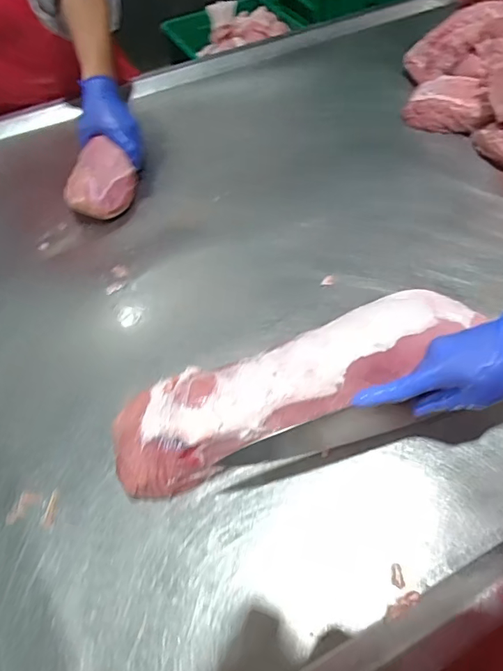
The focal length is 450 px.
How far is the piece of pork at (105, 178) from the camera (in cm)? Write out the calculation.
Edges: (113, 142), (80, 214)
Actual size: about 13.7 cm
Size in the image = sqrt((113 - 80)^2 + (214 - 142)^2) = 79 px
Depth = focal length * actual size / size in the image = 450 * 13.7 / 79 = 78.0 cm
